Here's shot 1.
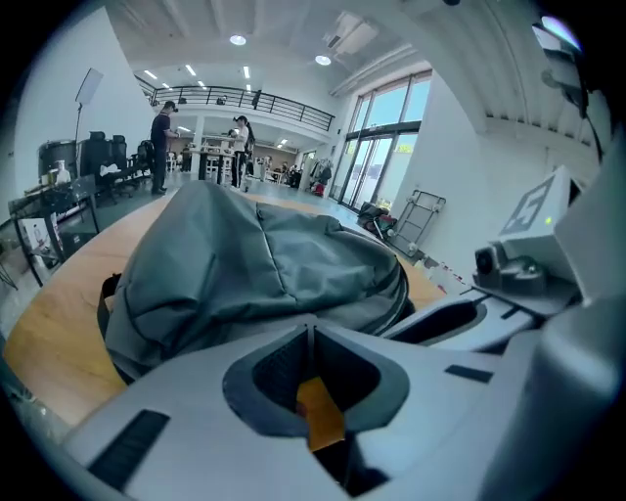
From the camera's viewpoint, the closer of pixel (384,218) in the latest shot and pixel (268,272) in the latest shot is pixel (268,272) in the latest shot.
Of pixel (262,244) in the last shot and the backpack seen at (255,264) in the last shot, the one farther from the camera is pixel (262,244) in the last shot.
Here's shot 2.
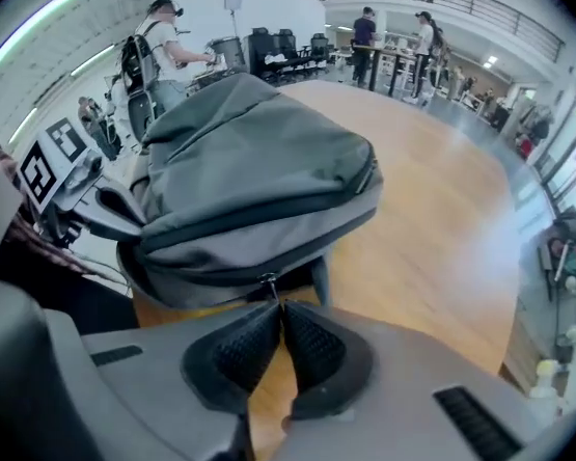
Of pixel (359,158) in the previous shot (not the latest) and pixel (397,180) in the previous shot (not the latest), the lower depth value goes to pixel (397,180) in the previous shot (not the latest).
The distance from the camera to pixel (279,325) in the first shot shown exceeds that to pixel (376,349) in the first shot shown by 77 millimeters.
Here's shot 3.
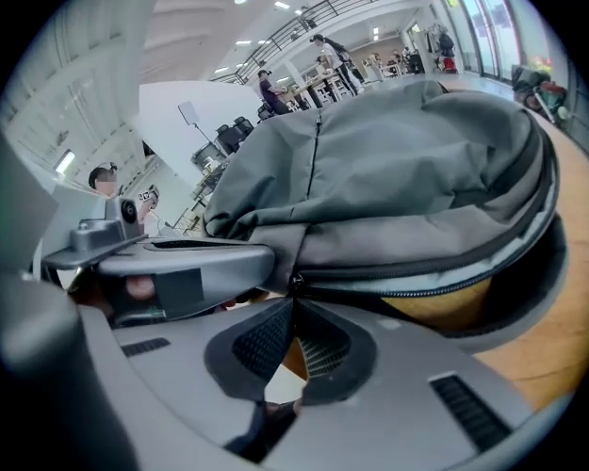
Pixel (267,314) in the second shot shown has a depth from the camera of 88 millimeters.
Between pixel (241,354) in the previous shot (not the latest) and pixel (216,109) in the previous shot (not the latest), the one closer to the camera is pixel (241,354) in the previous shot (not the latest).
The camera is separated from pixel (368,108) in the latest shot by 163 millimeters.
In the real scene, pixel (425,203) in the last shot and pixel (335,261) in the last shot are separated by 83 millimeters, point to point.
